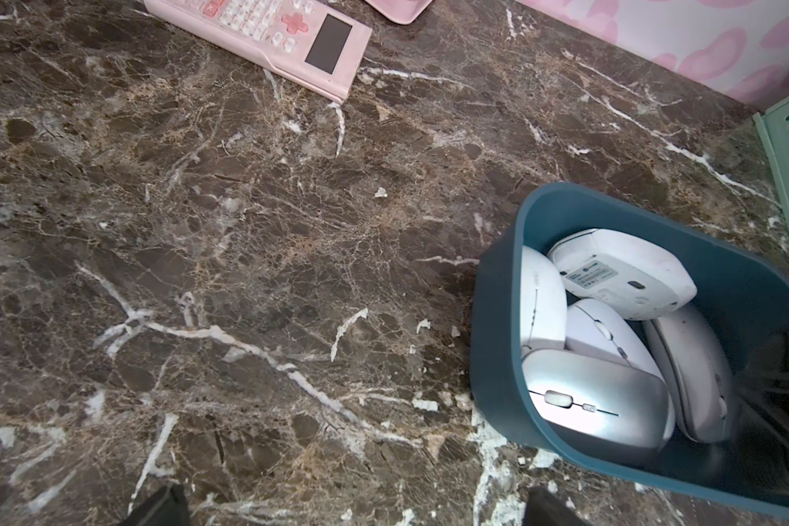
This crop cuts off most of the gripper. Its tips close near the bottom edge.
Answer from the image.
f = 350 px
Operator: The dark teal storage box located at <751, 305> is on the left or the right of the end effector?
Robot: Hmm, right.
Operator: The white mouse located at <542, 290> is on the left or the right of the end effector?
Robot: Hmm, right.
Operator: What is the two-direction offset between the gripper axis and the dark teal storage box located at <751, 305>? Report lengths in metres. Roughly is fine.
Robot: Move the gripper 0.30 metres right and 0.03 metres down.
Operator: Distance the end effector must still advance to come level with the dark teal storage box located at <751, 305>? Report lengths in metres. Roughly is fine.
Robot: I'd say 0.18 metres.
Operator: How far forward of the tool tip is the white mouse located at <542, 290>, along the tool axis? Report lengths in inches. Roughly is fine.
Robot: 6 inches forward.
